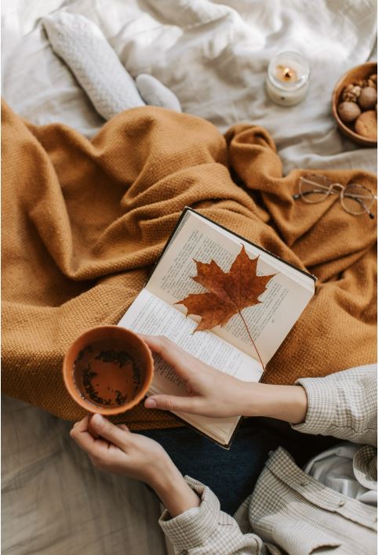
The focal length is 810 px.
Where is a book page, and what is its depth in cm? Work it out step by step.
Position in the image: (224, 254)
Edge pixels: (169, 244), (292, 324)
Span in the image = √((292 - 169)² + (324 - 244)²) = 147 px
True span ≈ 18.9 cm
Depth = focal length · true span / span in the image = 810 · 18.9 / 147 = 104.1 cm
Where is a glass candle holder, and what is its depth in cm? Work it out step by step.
Position in the image: (287, 78)
Edge pixels: (284, 105), (291, 52)
Span in the image = √((291 - 284)² + (105 - 52)²) = 53 px
True span ≈ 8.4 cm
Depth = focal length · true span / span in the image = 810 · 8.4 / 53 = 128.4 cm
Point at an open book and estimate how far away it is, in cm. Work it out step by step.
Position in the image: (227, 337)
Edge pixels: (215, 224), (215, 440)
Span in the image = 440 - 224 = 216 px
True span ≈ 27.9 cm
Depth = focal length · true span / span in the image = 810 · 27.9 / 216 = 104.6 cm
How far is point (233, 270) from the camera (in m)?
1.04
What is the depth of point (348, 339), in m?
1.09
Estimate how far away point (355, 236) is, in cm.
118.6
